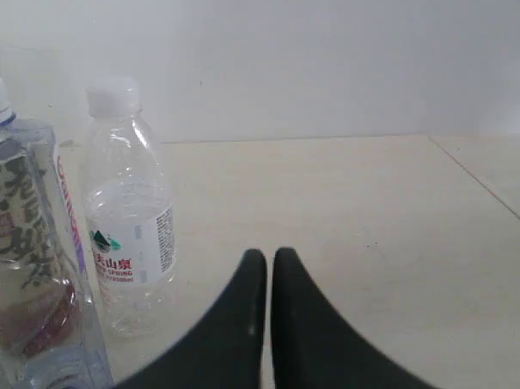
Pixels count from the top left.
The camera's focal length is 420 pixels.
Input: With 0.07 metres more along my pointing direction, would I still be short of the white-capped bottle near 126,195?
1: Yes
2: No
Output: 1
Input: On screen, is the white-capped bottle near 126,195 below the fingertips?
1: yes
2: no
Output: 2
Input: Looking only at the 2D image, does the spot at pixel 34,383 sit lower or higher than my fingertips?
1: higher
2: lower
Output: 2
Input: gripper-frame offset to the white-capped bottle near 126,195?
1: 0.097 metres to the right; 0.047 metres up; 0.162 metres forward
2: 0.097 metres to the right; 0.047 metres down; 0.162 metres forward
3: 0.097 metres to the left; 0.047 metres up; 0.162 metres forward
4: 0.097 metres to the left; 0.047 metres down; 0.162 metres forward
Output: 4
